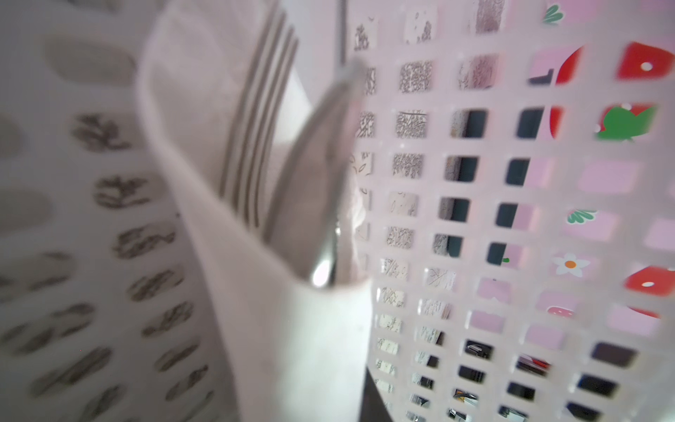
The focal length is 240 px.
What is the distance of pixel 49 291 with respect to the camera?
0.043 metres

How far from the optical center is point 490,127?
63mm

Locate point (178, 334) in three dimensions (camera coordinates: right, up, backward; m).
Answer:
(-0.040, -0.028, -0.063)

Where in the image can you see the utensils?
(252, 127)

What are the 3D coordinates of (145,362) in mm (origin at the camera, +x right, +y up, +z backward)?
(-45, -32, -58)

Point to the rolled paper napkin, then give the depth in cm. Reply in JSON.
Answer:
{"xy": [292, 347], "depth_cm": 5.4}

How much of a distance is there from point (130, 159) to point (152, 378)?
0.167 ft

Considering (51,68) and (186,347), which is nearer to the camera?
(51,68)

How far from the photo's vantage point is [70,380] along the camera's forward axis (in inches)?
1.87

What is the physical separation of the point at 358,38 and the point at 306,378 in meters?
0.111

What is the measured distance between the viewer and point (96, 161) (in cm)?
4.4

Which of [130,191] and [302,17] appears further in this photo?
[302,17]

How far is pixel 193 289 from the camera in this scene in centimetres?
6.4

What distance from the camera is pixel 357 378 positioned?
0.063 metres

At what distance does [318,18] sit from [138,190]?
0.235ft

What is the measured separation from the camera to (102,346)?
0.051 m

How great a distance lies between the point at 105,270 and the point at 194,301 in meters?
0.022

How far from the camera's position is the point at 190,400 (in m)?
0.070
